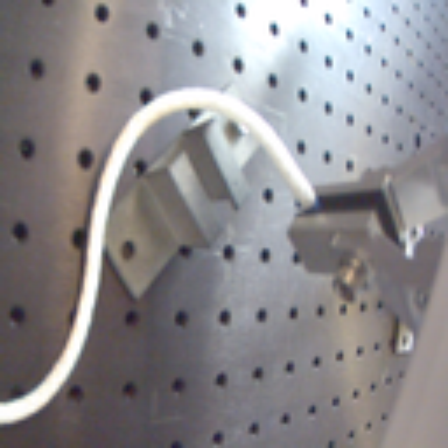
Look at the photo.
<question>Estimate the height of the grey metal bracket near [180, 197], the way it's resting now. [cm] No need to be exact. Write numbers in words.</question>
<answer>Three centimetres</answer>
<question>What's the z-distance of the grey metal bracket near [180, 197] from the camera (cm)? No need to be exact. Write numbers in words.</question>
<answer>Fourteen centimetres</answer>
